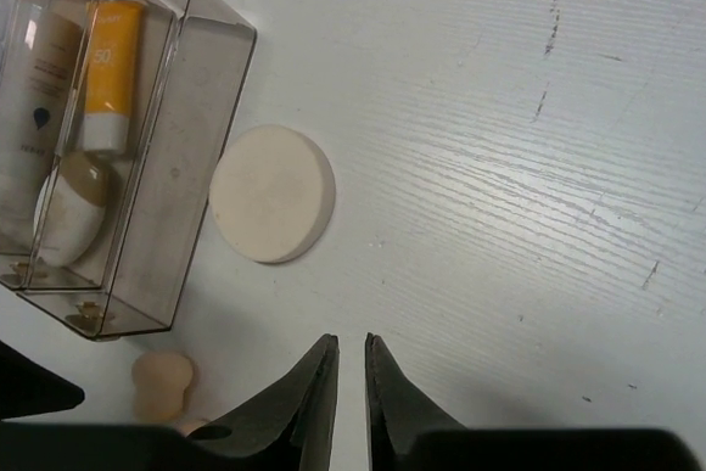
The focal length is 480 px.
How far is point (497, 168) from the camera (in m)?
0.259
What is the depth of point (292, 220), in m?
0.296
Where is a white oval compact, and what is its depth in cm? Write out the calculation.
Pixel: (272, 195)
Opposite edges: (242, 254), (301, 136)
Size in the image = sqrt((301 - 242)**2 + (254 - 136)**2) = 132 px
Actual size ~ 8.5 cm
Depth = focal length * actual size / size in the image = 480 * 8.5 / 132 = 30.9 cm
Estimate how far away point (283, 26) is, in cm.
31.4
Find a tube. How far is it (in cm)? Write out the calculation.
Pixel: (118, 17)
Opposite edges: (88, 73), (134, 79)
Size in the image = sqrt((134 - 88)**2 + (79 - 73)**2) = 46 px
Actual size ~ 3.3 cm
Depth = focal length * actual size / size in the image = 480 * 3.3 / 46 = 34.4 cm
